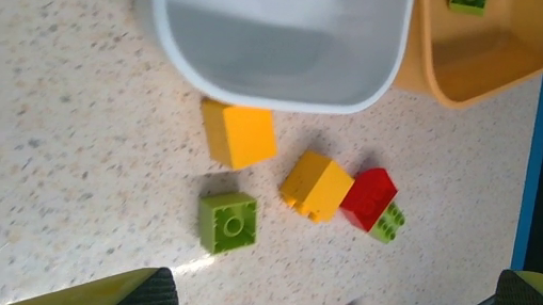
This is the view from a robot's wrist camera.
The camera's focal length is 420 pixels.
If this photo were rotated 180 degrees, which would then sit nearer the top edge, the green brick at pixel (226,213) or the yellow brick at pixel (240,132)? The green brick
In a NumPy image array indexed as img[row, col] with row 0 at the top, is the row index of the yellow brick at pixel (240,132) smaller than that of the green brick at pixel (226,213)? Yes
